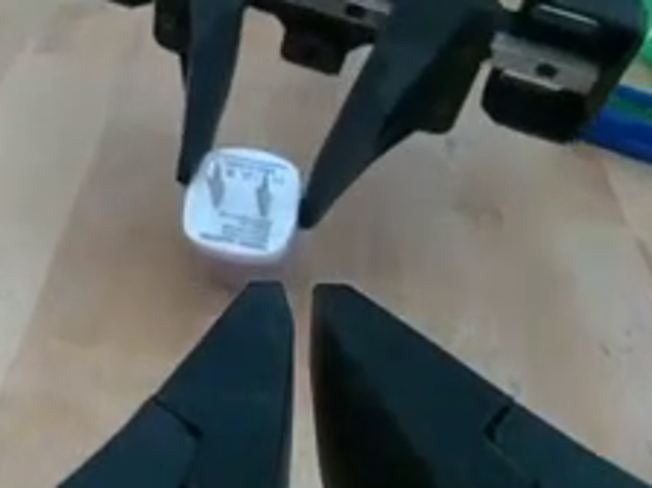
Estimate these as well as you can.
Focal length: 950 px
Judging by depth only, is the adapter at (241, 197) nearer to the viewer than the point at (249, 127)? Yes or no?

yes

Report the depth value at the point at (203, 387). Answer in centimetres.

I'd estimate 7.8cm.

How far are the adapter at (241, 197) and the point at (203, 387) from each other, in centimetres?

Just about 17.2cm.

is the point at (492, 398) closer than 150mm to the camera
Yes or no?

yes

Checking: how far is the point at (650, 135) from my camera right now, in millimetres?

Looks like 382mm.

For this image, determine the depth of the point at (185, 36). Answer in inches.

I'd estimate 11.6in.

